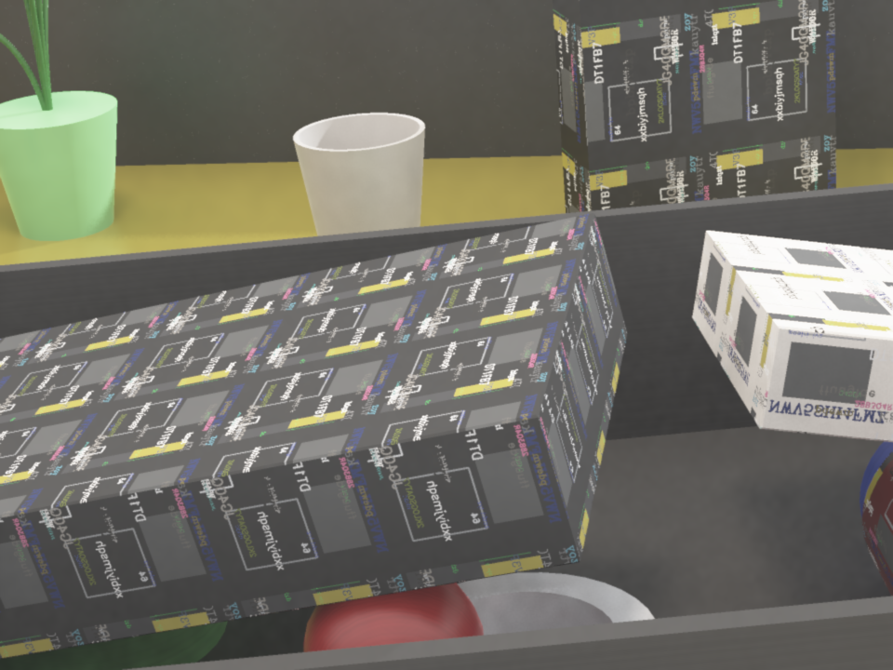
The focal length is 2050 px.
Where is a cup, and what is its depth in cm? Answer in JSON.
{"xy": [363, 174], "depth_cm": 121.8}
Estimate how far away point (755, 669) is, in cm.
61.7
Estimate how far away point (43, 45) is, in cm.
137.3
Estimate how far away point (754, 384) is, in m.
0.78
